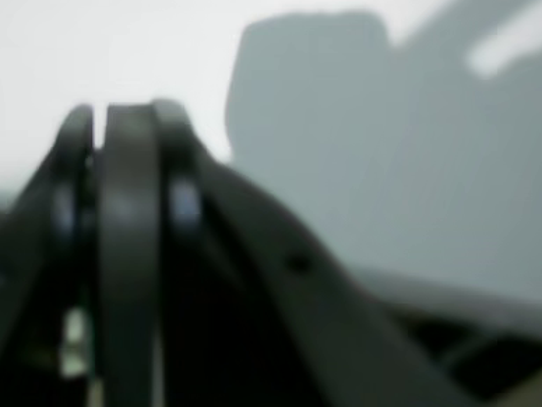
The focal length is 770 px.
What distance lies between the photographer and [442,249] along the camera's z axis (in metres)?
0.174

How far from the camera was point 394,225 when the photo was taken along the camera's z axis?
0.174m

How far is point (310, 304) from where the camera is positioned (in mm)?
78

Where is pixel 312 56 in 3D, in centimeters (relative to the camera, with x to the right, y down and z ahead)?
(0.8, -3.2, 16.9)

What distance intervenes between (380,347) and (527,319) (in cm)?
11.2

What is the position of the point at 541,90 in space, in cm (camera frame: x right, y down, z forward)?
(5.3, -2.3, 16.5)

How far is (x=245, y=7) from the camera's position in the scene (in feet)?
0.552

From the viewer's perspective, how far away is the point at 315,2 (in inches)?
6.56

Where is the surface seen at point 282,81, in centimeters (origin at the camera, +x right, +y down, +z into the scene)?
(0.2, -2.7, 17.0)

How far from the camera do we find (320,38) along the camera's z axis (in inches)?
6.62

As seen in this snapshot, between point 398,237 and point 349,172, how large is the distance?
0.018m

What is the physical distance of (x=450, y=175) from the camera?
0.171 meters

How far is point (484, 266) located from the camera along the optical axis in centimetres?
17.4

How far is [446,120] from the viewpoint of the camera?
0.168m
